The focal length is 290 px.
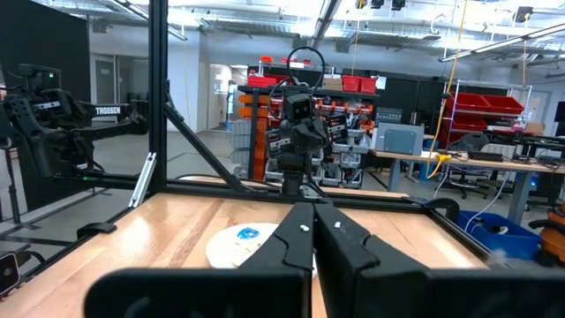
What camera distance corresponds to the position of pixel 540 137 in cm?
295.8

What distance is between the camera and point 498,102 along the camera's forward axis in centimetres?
341.1

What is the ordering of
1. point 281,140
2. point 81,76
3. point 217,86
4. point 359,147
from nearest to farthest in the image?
point 281,140
point 359,147
point 81,76
point 217,86

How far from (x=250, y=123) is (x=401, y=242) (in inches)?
79.13

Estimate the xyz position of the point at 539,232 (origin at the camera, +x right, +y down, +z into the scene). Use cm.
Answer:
(190.8, 54.3, 210.9)

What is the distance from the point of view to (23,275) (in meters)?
0.36

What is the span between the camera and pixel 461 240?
0.60m

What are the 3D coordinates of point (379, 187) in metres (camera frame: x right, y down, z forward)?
(1.015, 0.297, 3.045)

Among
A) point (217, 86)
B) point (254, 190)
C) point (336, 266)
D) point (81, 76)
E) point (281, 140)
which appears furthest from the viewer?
point (217, 86)

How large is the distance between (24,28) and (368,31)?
4.02 meters

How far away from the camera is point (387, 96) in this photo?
11.823 feet

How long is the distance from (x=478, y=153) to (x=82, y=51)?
3.44 metres

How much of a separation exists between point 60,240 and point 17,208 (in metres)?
0.58

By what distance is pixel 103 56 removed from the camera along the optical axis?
14.825 feet

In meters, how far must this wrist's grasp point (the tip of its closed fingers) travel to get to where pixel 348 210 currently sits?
0.64

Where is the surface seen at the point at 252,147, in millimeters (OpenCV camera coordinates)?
(-263, -108, 2409)

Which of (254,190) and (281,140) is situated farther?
(254,190)

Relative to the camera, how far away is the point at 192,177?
2.759ft

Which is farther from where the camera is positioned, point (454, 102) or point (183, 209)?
point (454, 102)

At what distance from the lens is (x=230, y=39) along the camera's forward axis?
4809 mm

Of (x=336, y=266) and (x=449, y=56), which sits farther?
(x=449, y=56)

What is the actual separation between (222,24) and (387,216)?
4.82 metres

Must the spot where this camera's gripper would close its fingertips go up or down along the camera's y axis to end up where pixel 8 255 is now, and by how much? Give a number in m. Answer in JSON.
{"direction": "down", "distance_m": 0.096}

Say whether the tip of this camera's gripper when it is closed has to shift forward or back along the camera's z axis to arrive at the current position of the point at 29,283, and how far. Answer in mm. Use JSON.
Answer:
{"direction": "forward", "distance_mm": 254}

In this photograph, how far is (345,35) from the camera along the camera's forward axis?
4498mm

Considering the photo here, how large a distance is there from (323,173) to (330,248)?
211.3cm

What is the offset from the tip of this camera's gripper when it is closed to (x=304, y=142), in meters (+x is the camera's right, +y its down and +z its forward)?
(0.031, -0.054, 0.480)
